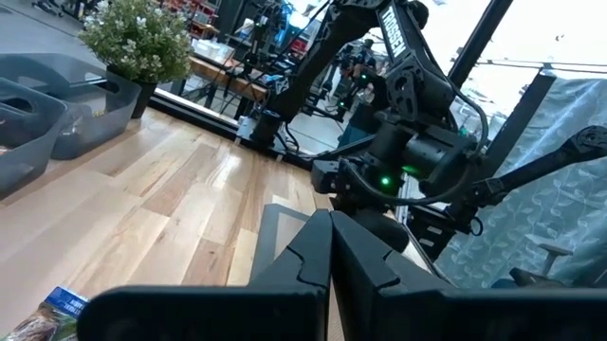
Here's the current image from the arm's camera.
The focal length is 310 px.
the point at (x=570, y=125) depth estimate	1.520 meters
more remote of the point at (x=149, y=135) and the point at (x=450, y=152)	the point at (x=149, y=135)
the point at (x=345, y=288) observed depth	0.081 meters
the point at (x=258, y=239) farther than the point at (x=159, y=265) by	0.114 meters
the point at (x=94, y=274) distance to camera	0.271 meters
